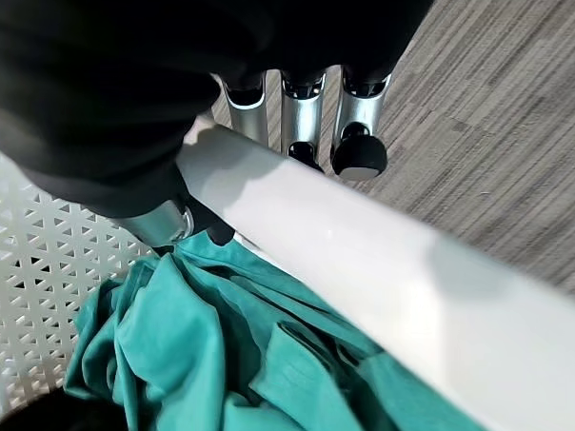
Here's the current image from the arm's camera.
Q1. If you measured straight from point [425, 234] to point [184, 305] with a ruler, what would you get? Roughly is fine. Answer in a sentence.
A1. It's about 12 centimetres.

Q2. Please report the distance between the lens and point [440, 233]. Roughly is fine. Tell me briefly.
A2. Estimated at 6 centimetres.

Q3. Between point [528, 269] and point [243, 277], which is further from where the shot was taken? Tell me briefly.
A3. Point [528, 269], by depth.

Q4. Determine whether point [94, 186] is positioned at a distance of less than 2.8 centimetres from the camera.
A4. Nope.

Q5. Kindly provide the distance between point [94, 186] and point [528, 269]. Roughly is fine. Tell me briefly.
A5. 82 centimetres

